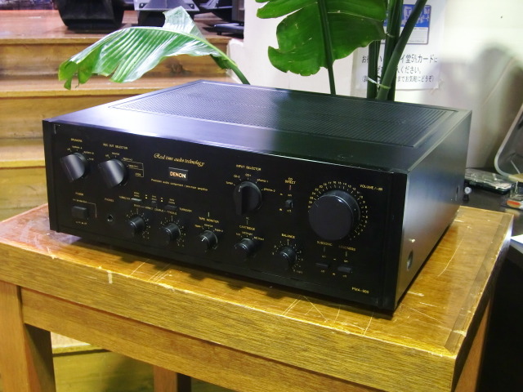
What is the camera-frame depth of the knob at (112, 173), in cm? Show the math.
Opposite edges: (109, 159), (118, 186)
Real span parallel to the image plane: about 3.4 cm
Span in the image = sqrt((118 - 109)^2 + (186 - 159)^2) = 28 px
Focal length: about 690 px
Distance = focal length * real span / span in the image = 690 * 3.4 / 28 = 83.8 cm
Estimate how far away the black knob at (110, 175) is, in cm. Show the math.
Opposite edges: (109, 159), (118, 186)
Real span parallel to the image plane: about 3.4 cm
Span in the image = sqrt((118 - 109)^2 + (186 - 159)^2) = 28 px
Distance = focal length * real span / span in the image = 690 * 3.4 / 28 = 83.8 cm
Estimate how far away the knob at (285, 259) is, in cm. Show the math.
Opposite edges: (286, 246), (286, 270)
Real span parallel to the image plane: about 2.7 cm
Span in the image = 270 - 246 = 24 px
Distance = focal length * real span / span in the image = 690 * 2.7 / 24 = 77.6 cm
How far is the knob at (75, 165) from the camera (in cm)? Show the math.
Opposite edges: (69, 154), (80, 178)
Real span parallel to the image plane: about 3.4 cm
Span in the image = sqrt((80 - 69)^2 + (178 - 154)^2) = 26 px
Distance = focal length * real span / span in the image = 690 * 3.4 / 26 = 90.2 cm
